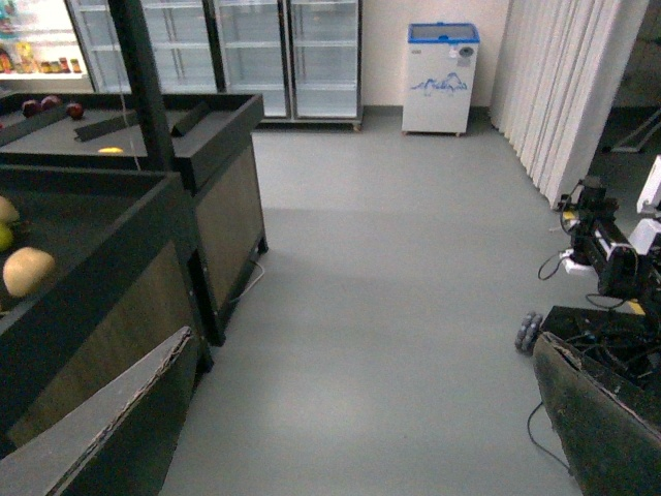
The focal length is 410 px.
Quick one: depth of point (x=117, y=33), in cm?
Maybe 91.6cm.
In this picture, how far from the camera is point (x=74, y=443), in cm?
Point (x=74, y=443) sits about 6.4cm away.
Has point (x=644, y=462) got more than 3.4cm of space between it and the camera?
Yes
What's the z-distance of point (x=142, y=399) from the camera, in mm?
75mm from the camera.
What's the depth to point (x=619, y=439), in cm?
That's 7.4cm.
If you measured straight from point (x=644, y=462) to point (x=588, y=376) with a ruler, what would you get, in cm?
1.6cm or so.
